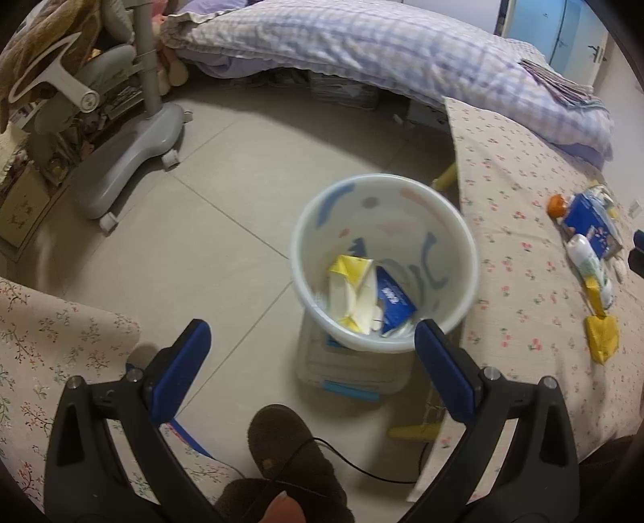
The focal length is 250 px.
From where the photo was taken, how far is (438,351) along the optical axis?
81mm

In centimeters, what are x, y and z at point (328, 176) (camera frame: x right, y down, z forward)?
(4.5, -21.7, 67.1)

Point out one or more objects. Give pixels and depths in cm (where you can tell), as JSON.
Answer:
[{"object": "clear lidded box", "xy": [350, 374]}, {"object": "blue carton", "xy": [392, 300], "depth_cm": 35.3}]

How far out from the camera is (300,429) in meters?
0.36

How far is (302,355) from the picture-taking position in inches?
13.64

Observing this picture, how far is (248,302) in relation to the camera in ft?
1.68

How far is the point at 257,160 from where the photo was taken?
2.332ft

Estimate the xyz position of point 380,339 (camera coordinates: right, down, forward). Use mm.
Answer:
(54, 68, 182)

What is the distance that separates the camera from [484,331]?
0.574ft

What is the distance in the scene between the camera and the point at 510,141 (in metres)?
0.29

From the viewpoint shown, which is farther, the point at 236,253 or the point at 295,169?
the point at 295,169

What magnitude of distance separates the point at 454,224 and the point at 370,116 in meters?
0.76

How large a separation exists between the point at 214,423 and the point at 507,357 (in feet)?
1.68

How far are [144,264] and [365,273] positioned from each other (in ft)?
1.88

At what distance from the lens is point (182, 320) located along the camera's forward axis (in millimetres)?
492

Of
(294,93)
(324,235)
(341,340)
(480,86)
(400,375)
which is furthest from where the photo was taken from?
(294,93)

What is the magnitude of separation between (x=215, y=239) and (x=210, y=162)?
31.0cm

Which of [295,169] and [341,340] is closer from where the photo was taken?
[341,340]
